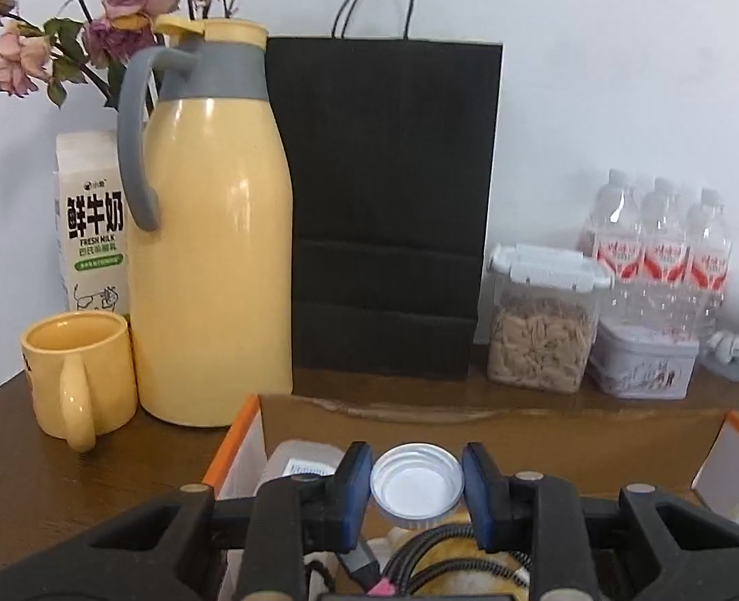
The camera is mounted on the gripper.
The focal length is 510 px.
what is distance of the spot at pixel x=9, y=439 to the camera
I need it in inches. 13.2 in
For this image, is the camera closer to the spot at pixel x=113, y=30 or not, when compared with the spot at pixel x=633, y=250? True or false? true
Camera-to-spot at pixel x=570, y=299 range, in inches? 17.9 in
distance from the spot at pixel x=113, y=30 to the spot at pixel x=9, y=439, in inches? 13.8 in
